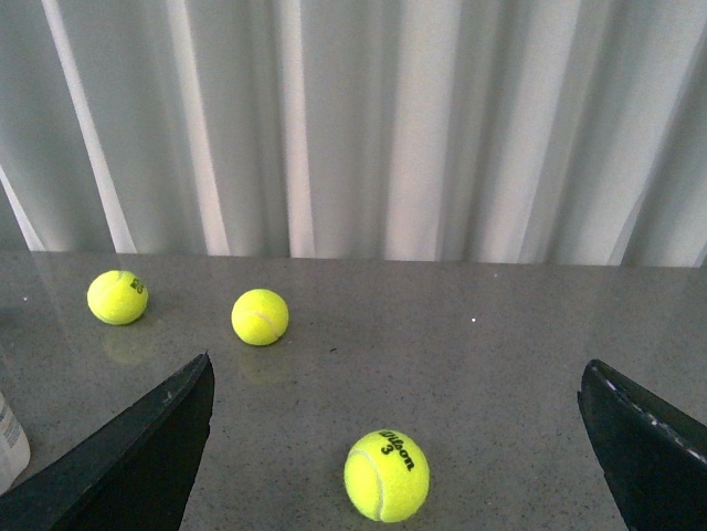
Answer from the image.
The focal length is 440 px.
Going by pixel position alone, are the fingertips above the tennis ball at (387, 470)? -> Yes.
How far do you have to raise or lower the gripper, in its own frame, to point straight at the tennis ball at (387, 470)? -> It's 8.7 in down in the gripper's frame.
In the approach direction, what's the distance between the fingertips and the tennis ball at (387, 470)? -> About 5.2 in along the axis.
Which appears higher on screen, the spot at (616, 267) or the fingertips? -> The spot at (616, 267) is higher in the photo.
